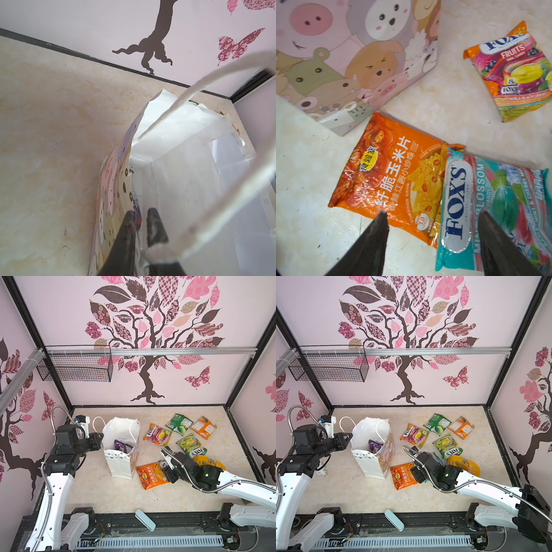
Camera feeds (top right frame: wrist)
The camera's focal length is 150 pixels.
1. So is the orange chips packet at pixel [394, 172] left of the fingers, or right of them?
left
2. What is the projected distance from the fingertips to the orange chips packet at pixel [394, 172] along the approach direction? I need it in cm. Round it.
about 10 cm
